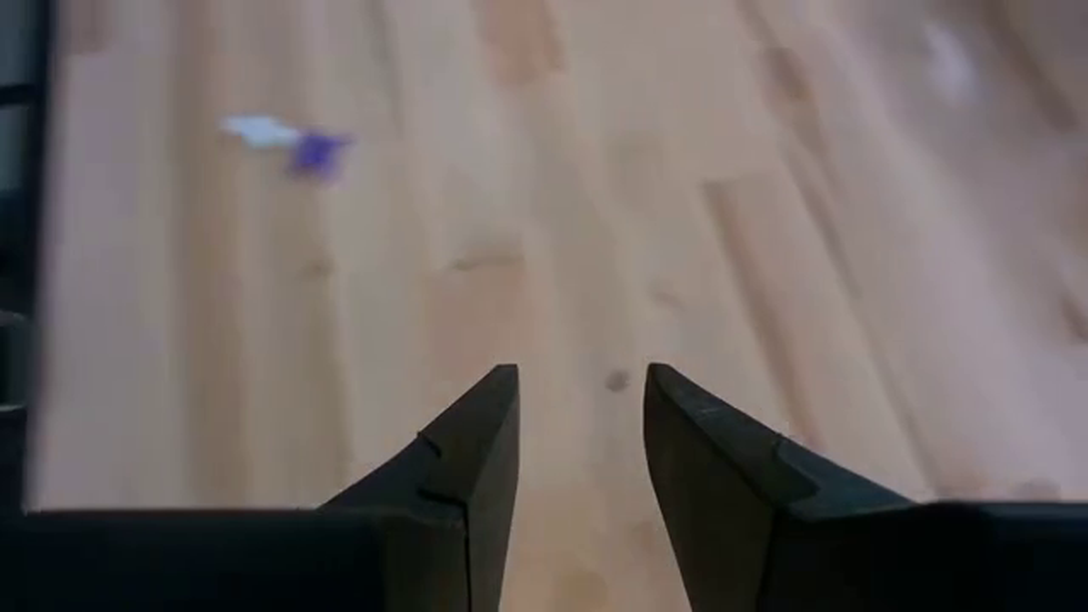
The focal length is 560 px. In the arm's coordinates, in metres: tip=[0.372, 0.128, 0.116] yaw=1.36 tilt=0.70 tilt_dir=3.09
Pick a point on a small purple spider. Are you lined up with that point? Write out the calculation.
Small purple spider: at (315, 152)
Going straight down, the gripper lands at: (606, 450)
Offset right in the picture ≈ -0.141 m
Offset up in the picture ≈ 0.146 m
Picture right, in the arm's axes = (cos(yaw), sin(yaw)) = (cos(1.36), sin(1.36)) = (0.209, 0.978)
Picture up, in the arm's axes = (-sin(yaw), cos(yaw)) = (-0.978, 0.209)
Move = offset right × picture right + offset up × picture up = -0.141 × (0.209, 0.978) + 0.146 × (-0.978, 0.209) = (-0.172, -0.107) m
New position = tip + move = (0.372, 0.128) + (-0.172, -0.107) = (0.200, 0.021) m
Length of the move = √((-0.172)² + (-0.107)²) = 0.203 m
Lined up (within 0.02 m)? 0.203 ≥ 0.02, so no
